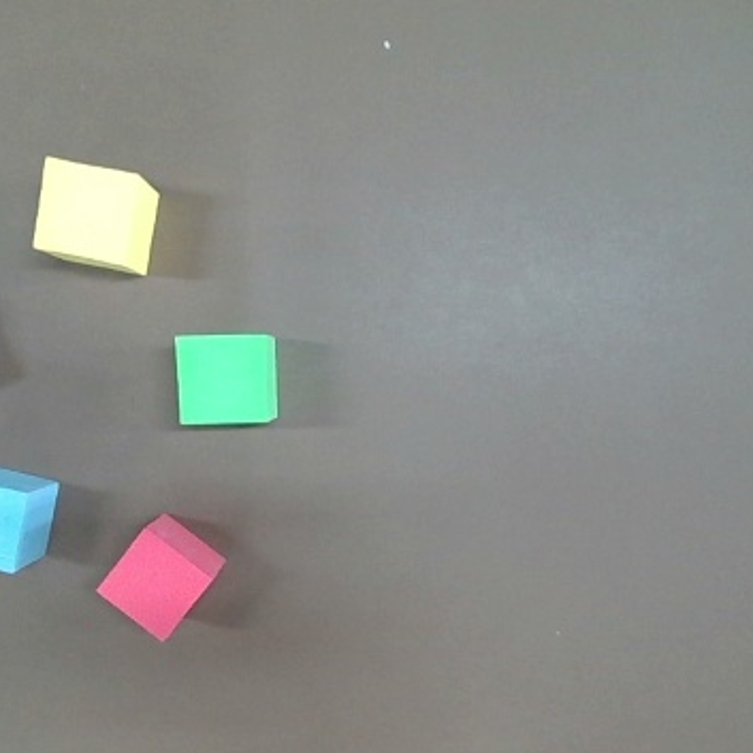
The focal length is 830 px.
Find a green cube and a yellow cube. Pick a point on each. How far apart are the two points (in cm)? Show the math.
Green cube: pixel (227, 370), depth ≈ 56.0 cm
Yellow cube: pixel (99, 214), depth ≈ 54.5 cm
Gap in the image plane ≈ 13.1 cm
Depth gap = 56.0 - 54.5 = 1.5 cm
Distance = √(gap in the image plane² + depth gap²) = √(13.1² + 1.5²) = 13.2 cm
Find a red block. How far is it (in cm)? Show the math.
Pixel: (154, 583)
Edges: (130, 616), (193, 535)
Apparent size = √((193 - 130)² + (616 - 535)²) = 103 px
Actual size ≈ 7.4 cm
Depth = focal length · actual size / apparent size = 830 · 7.4 / 103 = 59.6 cm
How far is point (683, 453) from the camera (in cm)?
62.0
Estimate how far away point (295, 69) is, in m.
0.584
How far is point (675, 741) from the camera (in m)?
0.654
